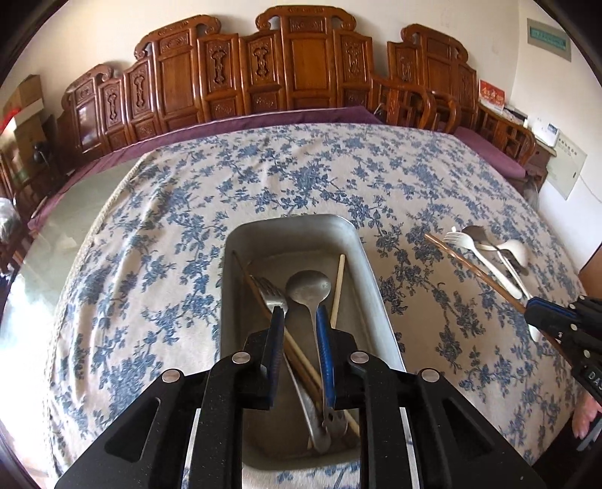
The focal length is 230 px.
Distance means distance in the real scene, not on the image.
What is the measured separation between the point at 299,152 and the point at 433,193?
0.871 ft

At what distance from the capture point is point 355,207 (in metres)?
0.318

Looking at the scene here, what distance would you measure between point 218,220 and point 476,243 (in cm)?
37.6

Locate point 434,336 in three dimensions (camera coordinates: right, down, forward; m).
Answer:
(0.134, 0.080, 0.193)

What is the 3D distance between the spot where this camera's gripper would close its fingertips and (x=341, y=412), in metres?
0.091

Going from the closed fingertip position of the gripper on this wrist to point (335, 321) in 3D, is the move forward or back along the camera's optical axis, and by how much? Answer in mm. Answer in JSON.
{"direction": "forward", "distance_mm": 73}

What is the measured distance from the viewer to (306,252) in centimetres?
25.6

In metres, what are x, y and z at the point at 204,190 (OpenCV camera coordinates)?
(-0.161, -0.110, 0.356)

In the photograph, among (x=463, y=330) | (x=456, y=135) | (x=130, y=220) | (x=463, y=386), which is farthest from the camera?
(x=456, y=135)

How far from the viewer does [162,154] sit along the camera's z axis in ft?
1.575

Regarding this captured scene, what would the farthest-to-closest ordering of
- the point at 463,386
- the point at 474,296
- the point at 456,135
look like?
1. the point at 456,135
2. the point at 474,296
3. the point at 463,386

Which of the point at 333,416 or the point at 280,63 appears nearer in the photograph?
the point at 333,416

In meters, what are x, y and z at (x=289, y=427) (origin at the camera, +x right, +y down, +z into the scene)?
(-0.009, 0.138, 0.149)

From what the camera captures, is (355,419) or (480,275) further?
(480,275)

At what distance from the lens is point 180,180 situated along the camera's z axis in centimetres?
38.6

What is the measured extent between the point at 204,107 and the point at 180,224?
1.037m

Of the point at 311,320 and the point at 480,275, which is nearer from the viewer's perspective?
the point at 311,320

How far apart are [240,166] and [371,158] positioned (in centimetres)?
25.6

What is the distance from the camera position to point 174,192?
1.178 ft

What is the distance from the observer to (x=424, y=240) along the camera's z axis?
27.5cm

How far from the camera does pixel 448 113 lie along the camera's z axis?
62.5 centimetres

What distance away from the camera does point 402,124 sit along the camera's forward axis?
0.797 m

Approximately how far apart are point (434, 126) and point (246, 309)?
3.301 ft

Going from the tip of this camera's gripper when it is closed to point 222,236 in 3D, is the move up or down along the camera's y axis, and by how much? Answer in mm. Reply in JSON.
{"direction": "up", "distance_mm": 61}

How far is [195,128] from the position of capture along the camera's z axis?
93.3cm

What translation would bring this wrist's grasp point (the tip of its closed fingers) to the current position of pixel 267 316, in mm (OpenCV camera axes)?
(-30, 21, 75)

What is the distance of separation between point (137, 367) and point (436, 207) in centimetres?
45.7
